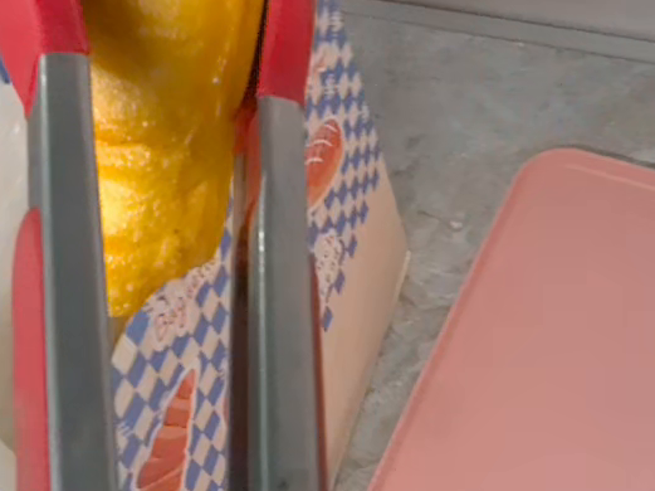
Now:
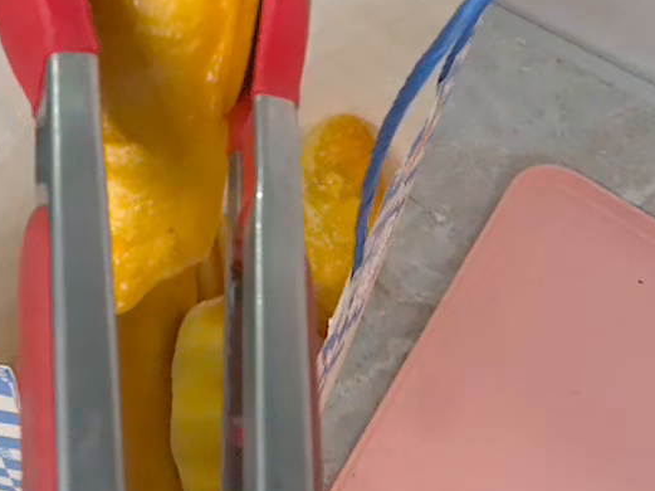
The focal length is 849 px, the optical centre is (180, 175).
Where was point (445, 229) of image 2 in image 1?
[463, 233]
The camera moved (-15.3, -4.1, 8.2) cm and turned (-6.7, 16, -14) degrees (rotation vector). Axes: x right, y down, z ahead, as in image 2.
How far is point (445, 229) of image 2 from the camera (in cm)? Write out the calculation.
In image 1: (463, 233)
Lens distortion: small
With the camera's turn undone = (463, 233) rotated by (6.7, -16, 14) degrees = (208, 169)
Shift in x = 208 - 445 = -237 px
Pixels from centre = 208 - 180 = 28 px
Depth = (focal length * move right - pixels from centre * move ahead) / shift = (849 * (-15.3) - 28 * 8.2) / (-237) = (-12989.7 - 229.6) / (-237) = -13219.3 / (-237) = 55.8 cm
